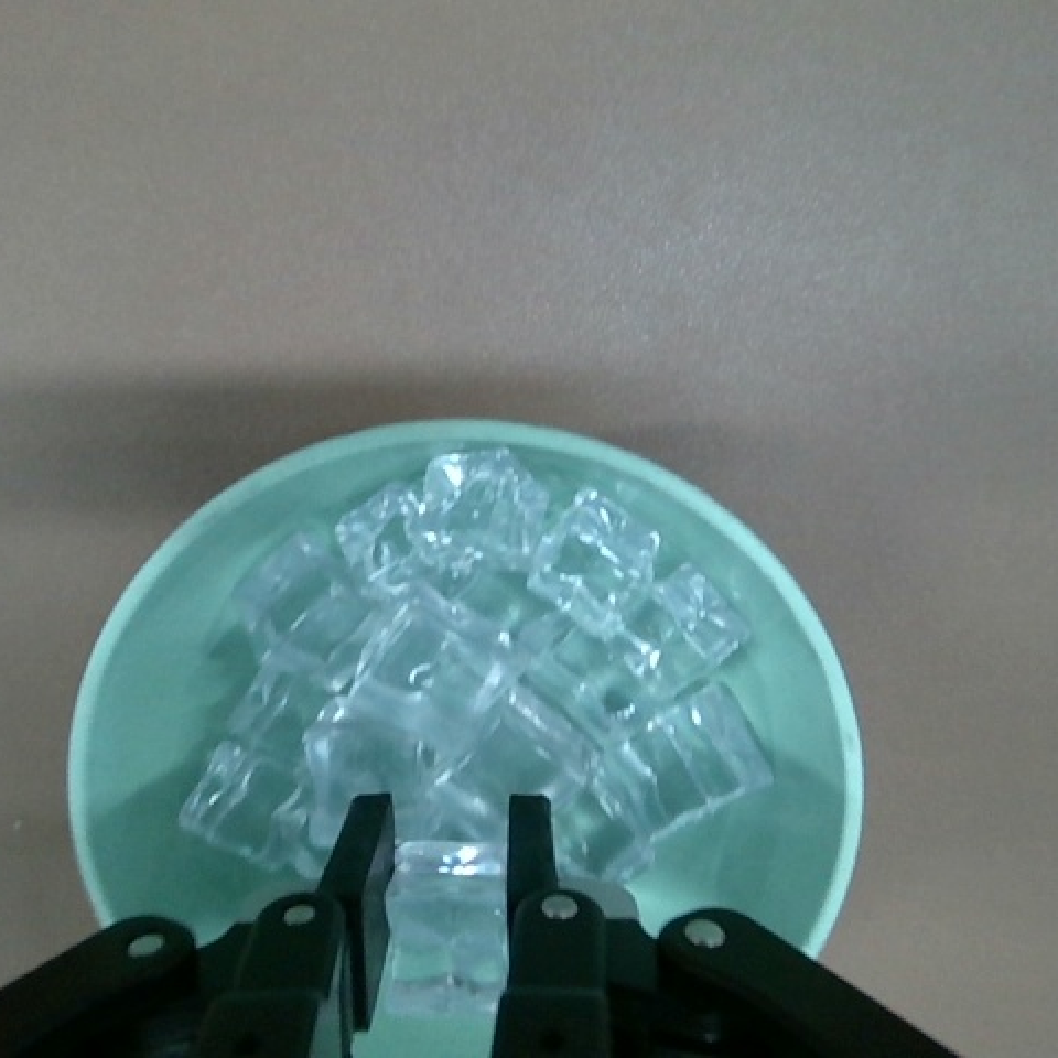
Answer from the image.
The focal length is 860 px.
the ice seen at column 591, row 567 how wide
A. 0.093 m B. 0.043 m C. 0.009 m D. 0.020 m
D.
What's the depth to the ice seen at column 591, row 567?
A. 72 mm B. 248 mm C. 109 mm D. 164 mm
D.
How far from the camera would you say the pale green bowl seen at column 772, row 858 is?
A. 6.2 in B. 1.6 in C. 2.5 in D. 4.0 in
A.
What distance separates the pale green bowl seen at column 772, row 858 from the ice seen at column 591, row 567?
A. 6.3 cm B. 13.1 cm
A.
